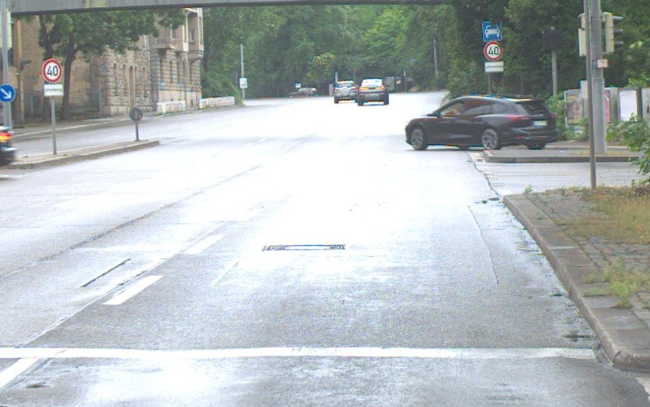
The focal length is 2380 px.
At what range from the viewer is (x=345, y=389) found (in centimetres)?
1236

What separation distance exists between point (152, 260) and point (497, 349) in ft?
27.7

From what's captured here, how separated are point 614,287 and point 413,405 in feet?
18.9

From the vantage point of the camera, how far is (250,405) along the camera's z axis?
1191 cm

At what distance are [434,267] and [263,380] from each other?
8306 millimetres

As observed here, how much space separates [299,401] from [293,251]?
11.1 m

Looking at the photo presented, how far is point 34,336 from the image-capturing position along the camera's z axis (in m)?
15.0

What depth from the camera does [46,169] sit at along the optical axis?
4669 centimetres

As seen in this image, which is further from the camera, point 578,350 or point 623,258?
point 623,258

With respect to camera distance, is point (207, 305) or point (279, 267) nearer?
point (207, 305)

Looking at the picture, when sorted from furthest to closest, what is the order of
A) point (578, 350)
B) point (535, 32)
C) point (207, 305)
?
point (535, 32), point (207, 305), point (578, 350)

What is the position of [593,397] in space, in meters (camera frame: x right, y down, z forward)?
(1.35, 0.97, 11.96)

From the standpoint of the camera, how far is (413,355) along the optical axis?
13807 millimetres

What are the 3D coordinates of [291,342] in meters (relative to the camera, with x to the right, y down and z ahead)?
(-0.21, 0.85, 14.63)

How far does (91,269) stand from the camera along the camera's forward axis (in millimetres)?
21417

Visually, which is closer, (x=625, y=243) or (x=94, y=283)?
(x=94, y=283)

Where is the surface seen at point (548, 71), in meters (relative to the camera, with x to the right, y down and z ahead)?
(6.72, -3.95, 71.43)

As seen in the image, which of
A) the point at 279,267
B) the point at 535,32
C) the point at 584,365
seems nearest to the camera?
the point at 584,365

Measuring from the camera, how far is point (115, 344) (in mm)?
14661

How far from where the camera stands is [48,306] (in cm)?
1731

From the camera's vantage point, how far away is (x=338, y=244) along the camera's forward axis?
24.1 metres

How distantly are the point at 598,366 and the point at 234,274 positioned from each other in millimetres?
7248

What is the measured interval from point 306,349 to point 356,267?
22.6 ft
